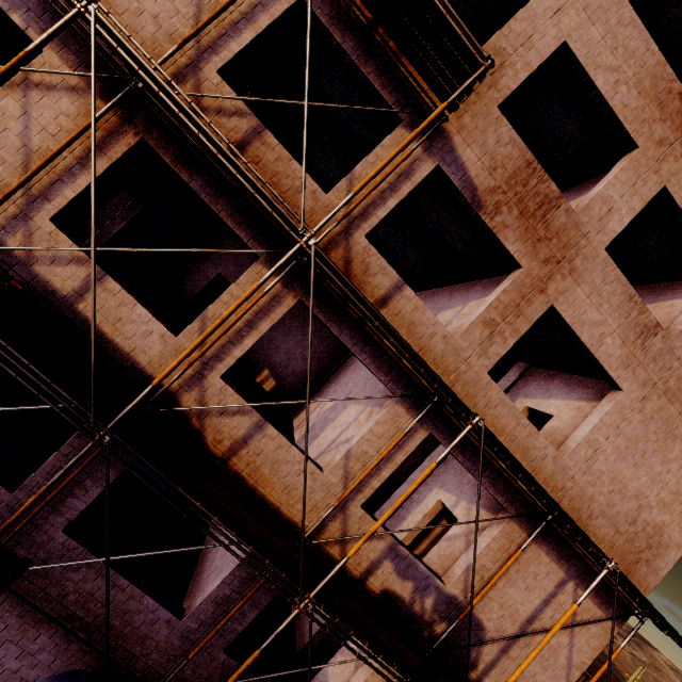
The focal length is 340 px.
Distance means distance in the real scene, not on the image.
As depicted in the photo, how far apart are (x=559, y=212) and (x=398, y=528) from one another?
391 inches

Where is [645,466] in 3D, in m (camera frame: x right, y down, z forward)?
(7.52, 3.10, 8.43)

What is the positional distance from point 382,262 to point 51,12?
7.09 m

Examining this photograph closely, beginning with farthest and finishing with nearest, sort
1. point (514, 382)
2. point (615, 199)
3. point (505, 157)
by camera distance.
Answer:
point (514, 382), point (615, 199), point (505, 157)

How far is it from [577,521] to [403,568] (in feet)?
14.5

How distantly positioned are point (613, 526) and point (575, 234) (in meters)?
7.14

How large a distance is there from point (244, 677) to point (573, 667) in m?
7.98

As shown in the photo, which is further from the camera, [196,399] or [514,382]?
[514,382]

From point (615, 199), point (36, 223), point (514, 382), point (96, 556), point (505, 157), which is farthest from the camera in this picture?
point (514, 382)

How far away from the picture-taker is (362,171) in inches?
269

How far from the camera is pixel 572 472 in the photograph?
26.6 ft

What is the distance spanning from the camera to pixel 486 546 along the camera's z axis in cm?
784

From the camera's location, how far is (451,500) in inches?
400

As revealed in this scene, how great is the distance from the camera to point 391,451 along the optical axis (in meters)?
7.30

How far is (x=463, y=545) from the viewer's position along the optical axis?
8.73 m

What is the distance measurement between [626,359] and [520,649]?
7378mm

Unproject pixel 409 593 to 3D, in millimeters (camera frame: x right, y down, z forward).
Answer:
(1530, 5609, 7590)

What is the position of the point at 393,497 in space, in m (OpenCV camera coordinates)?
(1.86, 5.50, 12.02)

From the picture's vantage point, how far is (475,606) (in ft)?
25.9

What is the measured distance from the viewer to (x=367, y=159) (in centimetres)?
682

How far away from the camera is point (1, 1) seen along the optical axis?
5660mm

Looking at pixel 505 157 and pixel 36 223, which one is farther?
pixel 505 157

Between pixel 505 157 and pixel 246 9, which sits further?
pixel 505 157
